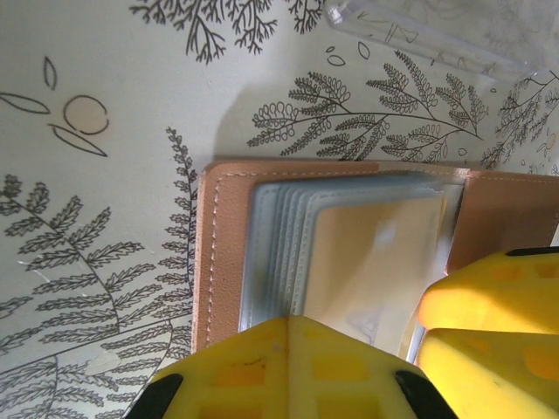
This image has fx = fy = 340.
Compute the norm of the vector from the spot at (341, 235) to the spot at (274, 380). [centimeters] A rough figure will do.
Approximately 4 cm
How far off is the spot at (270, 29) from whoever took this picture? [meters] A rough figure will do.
Approximately 0.08 m
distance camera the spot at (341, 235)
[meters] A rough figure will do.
Approximately 0.09 m
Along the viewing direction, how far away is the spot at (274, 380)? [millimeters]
Approximately 62 mm
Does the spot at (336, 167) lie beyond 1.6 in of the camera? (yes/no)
Yes
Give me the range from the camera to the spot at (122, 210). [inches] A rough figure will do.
Approximately 3 in
